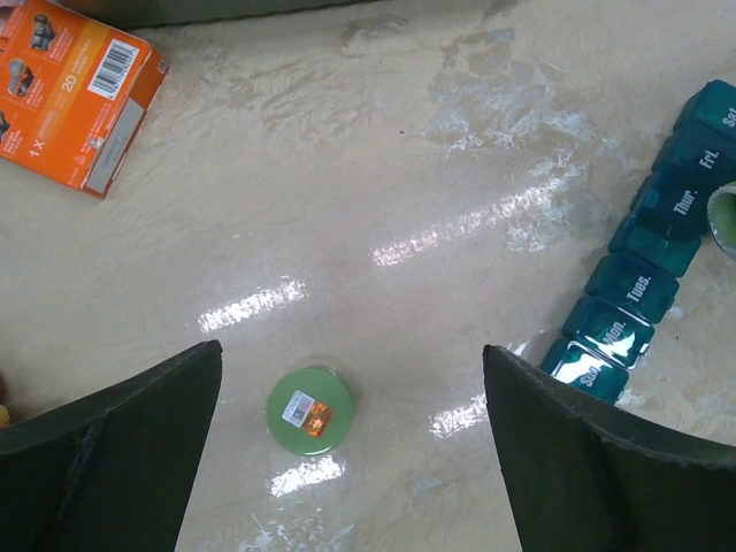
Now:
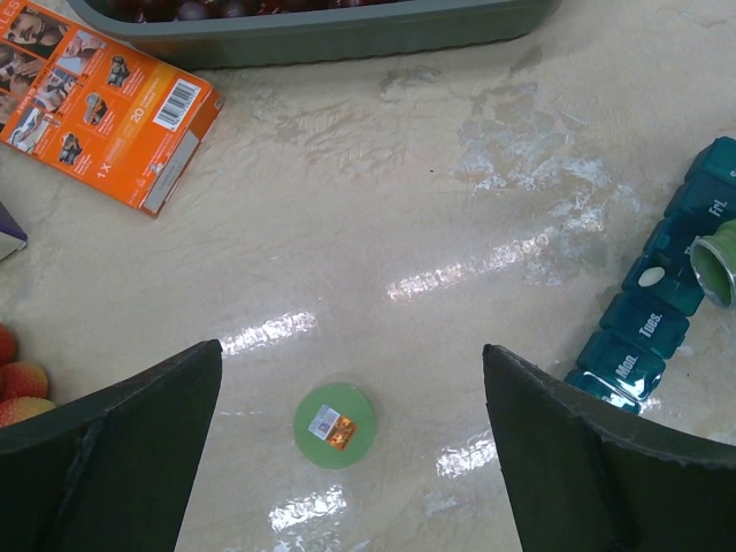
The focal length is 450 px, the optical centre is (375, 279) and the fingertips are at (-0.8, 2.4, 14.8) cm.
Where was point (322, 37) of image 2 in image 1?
out of view
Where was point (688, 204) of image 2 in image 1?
[677, 156]
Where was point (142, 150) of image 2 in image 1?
[78, 122]
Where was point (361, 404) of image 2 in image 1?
[337, 388]
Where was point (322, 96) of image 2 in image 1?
[278, 53]
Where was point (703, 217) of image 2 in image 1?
[694, 170]
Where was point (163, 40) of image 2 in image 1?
out of view
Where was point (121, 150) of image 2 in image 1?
[54, 123]
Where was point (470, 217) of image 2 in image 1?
[446, 181]
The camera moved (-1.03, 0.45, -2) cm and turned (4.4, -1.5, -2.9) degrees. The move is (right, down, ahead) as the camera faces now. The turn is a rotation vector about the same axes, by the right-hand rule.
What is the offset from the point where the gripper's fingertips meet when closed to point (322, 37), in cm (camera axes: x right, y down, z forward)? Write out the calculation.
In image 1: out of view, so can't triangulate
Depth: about 28.2 cm
Right of the camera: about -3.3 cm
Down from the camera: about -15.4 cm
Offset = (right, down, depth) - fingertips = (-3.3, -15.4, 28.2) - (-0.8, 2.4, 14.8) = (-2.5, -17.8, 13.4) cm
Between the fingers? no
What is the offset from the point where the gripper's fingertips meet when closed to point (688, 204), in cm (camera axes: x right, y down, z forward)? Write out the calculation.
In image 1: (677, 156)
Lens distortion: small
Without the rotation = (677, 156) rotated by (-4.4, 1.5, 2.9) degrees = (694, 206)
Disparity in x = 694 - 688 = 6 px, too small to triangulate
Depth: about 27.1 cm
Right of the camera: about 19.1 cm
Down from the camera: about -4.6 cm
Offset = (right, down, depth) - fingertips = (19.1, -4.6, 27.1) - (-0.8, 2.4, 14.8) = (19.9, -7.0, 12.3) cm
Between the fingers? no
